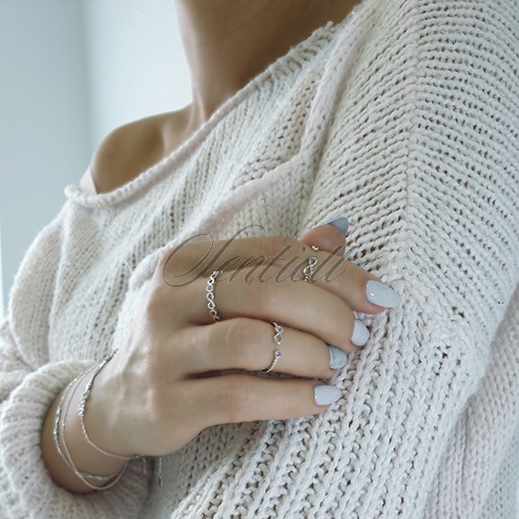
> Which lies at a shorter distance from the camera: the layered bracelet or the silver ring at (278, 342)?
The silver ring
> Can you see whether the point at (332, 16) or the point at (400, 444) is farther from the camera?
The point at (332, 16)
> how far away is the point at (323, 234) from the camera in this shot
Approx. 36.1 cm
